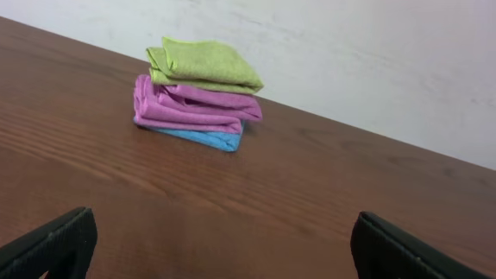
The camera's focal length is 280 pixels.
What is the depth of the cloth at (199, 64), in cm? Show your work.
Real size ≈ 15.2 cm
Edge pixels: (149, 60), (253, 69)
Apparent size = √((253 − 149)² + (69 − 60)²) = 104 px
Depth = focal length × real size ÷ apparent size = 280 × 15.2 ÷ 104 = 40.9 cm
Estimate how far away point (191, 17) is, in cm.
58.4
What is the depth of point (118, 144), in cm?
35.8
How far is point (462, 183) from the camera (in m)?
0.556
